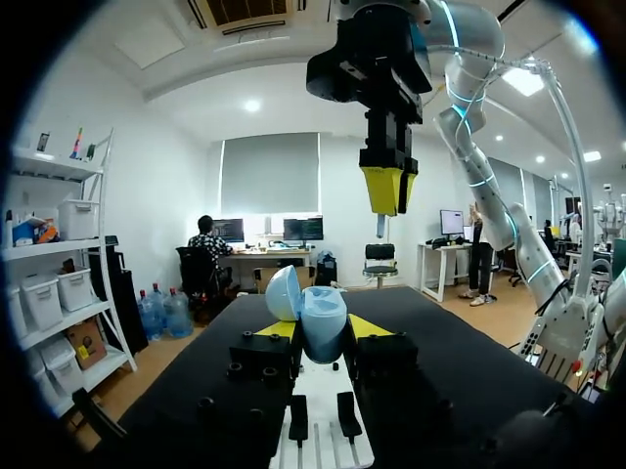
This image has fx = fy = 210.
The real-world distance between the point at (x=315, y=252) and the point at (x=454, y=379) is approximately 9.0 feet.
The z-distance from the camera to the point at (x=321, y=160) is 9.7 feet.
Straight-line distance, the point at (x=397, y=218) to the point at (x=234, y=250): 7.6 feet.
